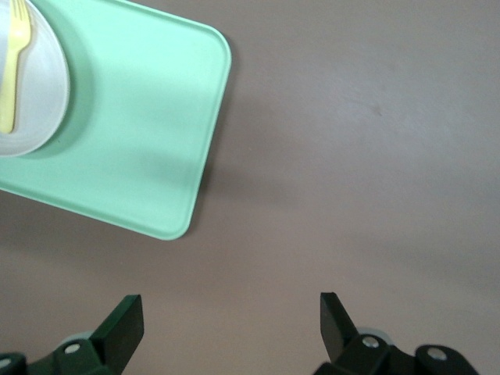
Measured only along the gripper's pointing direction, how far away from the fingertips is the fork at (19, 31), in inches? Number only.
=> 7.9
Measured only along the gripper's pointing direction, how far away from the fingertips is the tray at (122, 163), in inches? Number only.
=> 8.9
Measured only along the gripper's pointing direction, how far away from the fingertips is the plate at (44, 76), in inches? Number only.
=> 8.4
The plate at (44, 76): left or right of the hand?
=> left
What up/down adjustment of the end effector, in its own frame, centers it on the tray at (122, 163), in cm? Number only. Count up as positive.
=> 6.6
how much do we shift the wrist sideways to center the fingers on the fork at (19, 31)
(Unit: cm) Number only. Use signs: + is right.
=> -24.8
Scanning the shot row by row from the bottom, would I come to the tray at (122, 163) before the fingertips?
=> no
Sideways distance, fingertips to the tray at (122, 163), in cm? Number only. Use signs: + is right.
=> -15.1
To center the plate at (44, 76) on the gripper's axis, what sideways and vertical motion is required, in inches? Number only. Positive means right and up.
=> -9.2, 6.7
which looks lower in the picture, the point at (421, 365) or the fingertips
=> the point at (421, 365)
